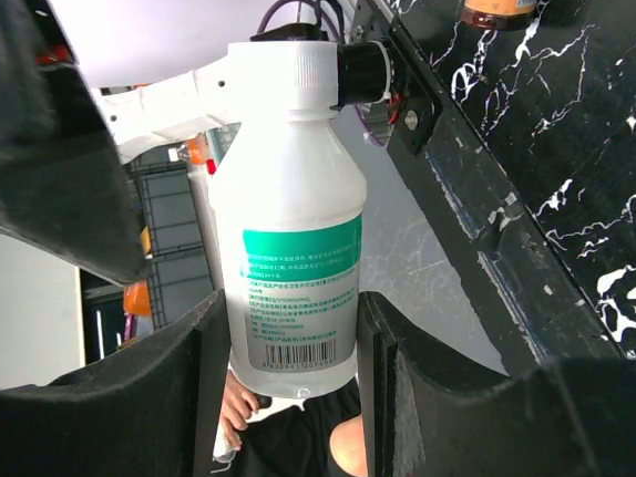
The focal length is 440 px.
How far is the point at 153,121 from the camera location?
440 millimetres

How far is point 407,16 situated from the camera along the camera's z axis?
42.9 cm

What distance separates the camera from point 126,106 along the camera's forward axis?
1.445 feet

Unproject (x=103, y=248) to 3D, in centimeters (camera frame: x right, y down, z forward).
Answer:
(-8.6, 0.4, 17.5)

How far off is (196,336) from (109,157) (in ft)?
0.423

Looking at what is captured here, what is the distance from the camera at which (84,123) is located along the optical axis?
186mm

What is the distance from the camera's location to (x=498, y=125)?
34.0cm

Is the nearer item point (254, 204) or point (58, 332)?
point (254, 204)

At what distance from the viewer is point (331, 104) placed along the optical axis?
11.3 cm

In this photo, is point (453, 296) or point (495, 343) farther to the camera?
point (453, 296)

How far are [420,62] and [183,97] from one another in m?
0.236

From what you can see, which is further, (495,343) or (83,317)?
(83,317)

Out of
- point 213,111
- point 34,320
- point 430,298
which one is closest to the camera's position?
point 213,111

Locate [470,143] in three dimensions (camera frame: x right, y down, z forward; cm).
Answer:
(13.3, -8.3, 37.9)

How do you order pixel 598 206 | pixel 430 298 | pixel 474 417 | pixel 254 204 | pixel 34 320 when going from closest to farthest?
1. pixel 474 417
2. pixel 254 204
3. pixel 598 206
4. pixel 430 298
5. pixel 34 320

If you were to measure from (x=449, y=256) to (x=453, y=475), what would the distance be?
400mm

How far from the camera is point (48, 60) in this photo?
15.9cm

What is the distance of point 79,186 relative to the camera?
0.184m

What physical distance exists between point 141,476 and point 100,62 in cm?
76.1

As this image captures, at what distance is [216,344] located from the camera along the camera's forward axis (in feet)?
0.376

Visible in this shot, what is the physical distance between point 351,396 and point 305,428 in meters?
0.145

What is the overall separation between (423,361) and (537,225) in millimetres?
282

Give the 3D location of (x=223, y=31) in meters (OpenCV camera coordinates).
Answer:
(-0.155, -0.338, 0.714)
